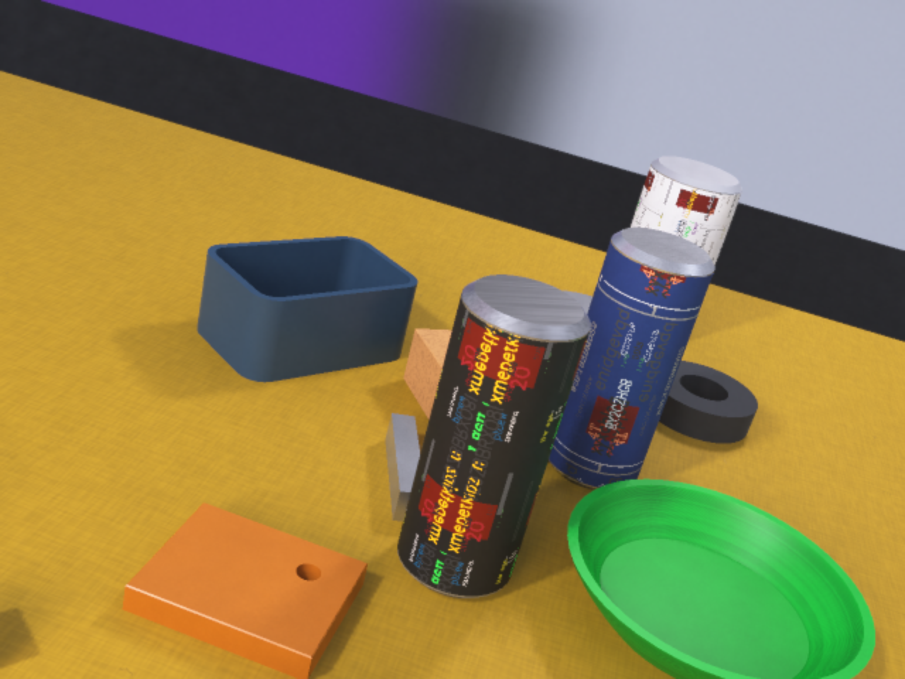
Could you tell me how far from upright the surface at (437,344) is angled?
about 89 degrees
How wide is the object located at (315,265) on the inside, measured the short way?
about 7cm
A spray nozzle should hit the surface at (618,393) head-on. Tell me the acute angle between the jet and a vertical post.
about 90 degrees
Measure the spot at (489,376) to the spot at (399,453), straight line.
about 12cm
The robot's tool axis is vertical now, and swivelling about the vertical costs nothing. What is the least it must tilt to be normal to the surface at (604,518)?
about 51 degrees
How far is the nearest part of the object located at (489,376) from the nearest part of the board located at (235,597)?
about 2cm
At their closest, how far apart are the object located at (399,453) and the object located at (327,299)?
about 7cm
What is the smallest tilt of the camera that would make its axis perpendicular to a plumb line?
about 25 degrees
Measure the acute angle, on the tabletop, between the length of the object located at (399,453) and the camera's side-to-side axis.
about 84 degrees
